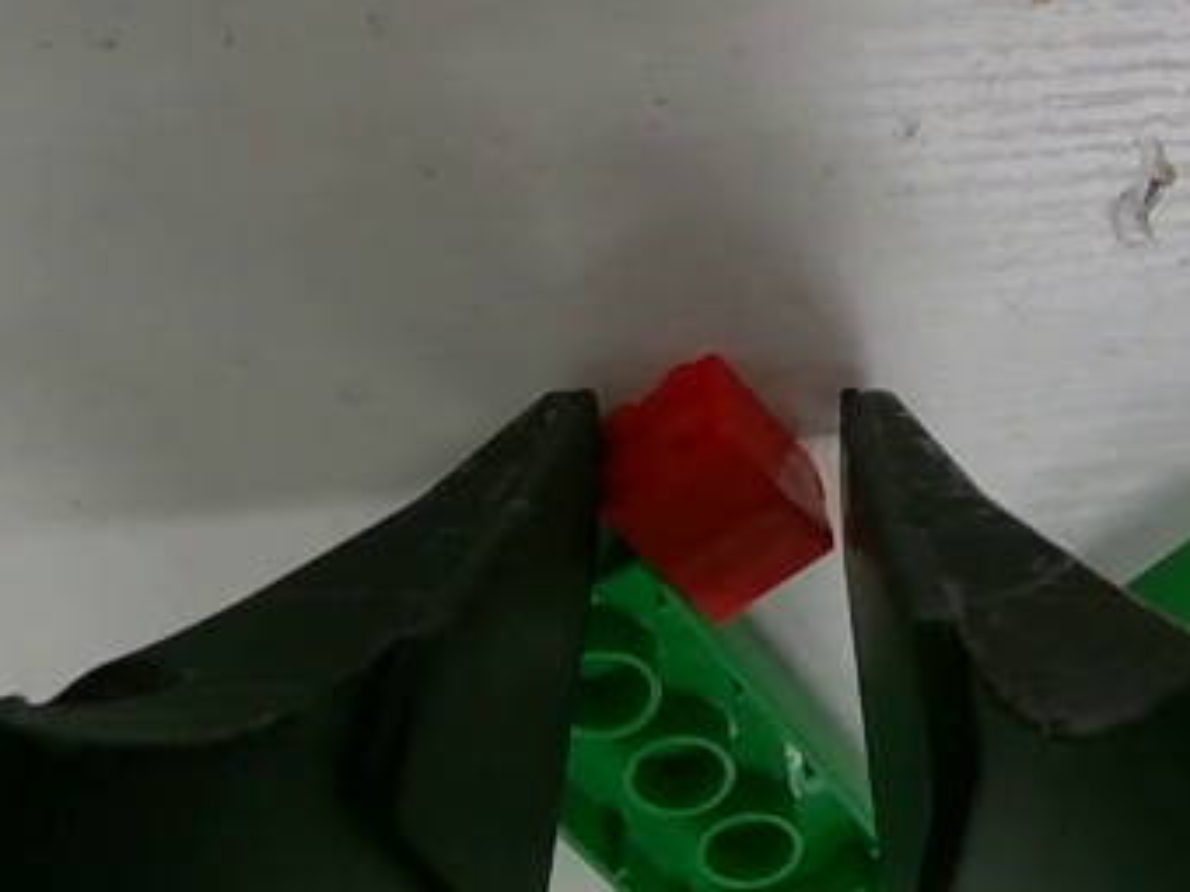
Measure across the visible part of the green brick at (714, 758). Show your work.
Physical span ≈ 3.3 cm
Edge pixels: (596, 870), (795, 684)
Apparent span = √((795 − 596)² + (870 − 684)²) = 272 px
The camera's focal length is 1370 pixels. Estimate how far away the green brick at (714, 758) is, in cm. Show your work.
Distance from the camera = focal length × physical span ÷ apparent span = 1370 × 3.3 ÷ 272 = 16.6 cm
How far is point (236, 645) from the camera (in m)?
0.08
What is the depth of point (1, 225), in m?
0.13
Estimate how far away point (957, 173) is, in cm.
14.2
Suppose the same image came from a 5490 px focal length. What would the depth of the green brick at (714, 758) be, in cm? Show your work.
Distance from the camera = focal length × physical span ÷ apparent span = 5490 × 3.3 ÷ 272 = 66.6 cm
